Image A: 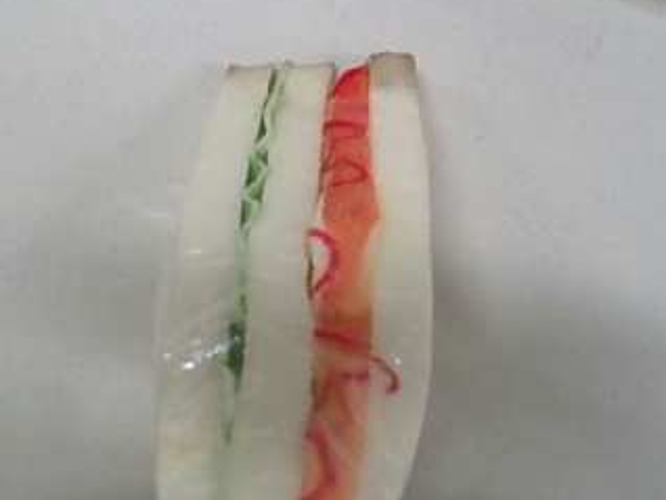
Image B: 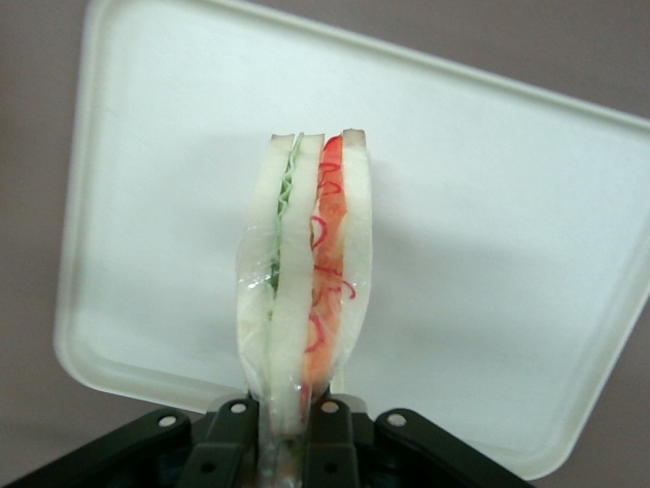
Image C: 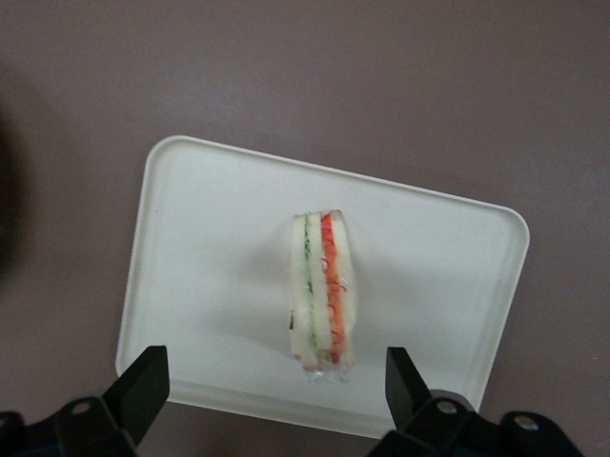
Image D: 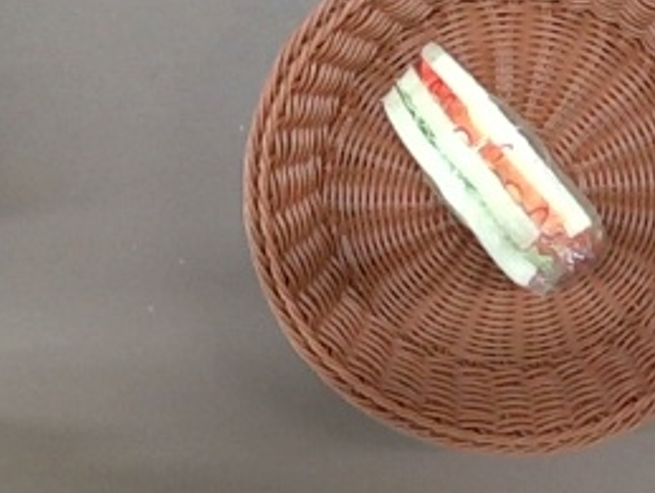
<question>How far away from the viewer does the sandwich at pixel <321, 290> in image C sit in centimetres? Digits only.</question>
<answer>30.8</answer>
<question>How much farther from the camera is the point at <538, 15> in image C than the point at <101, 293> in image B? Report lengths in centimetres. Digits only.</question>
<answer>6.8</answer>
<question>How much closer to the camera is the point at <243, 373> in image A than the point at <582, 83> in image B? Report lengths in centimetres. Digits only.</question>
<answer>10.8</answer>
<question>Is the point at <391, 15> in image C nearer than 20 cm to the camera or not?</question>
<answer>No.</answer>
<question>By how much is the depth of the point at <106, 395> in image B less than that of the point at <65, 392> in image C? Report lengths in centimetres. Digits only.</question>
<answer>8.8</answer>
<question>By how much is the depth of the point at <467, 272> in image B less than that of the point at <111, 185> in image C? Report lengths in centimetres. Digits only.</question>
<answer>8.5</answer>
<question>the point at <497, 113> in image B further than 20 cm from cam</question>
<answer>Yes.</answer>
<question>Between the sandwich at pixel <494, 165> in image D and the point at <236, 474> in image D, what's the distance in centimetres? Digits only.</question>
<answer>28.3</answer>
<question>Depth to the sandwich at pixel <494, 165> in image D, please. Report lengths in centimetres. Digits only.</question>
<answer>47.8</answer>
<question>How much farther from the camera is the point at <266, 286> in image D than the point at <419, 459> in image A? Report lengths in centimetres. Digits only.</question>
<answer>33.0</answer>
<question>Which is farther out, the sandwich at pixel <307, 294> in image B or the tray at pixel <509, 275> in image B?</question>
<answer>tray</answer>
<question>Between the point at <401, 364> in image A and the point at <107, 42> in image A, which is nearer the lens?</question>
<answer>point at <401, 364> in image A</answer>
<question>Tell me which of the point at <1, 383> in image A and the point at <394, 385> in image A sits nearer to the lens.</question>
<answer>point at <394, 385> in image A</answer>
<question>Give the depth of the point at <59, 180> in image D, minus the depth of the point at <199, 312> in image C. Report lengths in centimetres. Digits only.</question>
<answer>24.2</answer>
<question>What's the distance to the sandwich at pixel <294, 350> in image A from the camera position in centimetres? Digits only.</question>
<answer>13.8</answer>
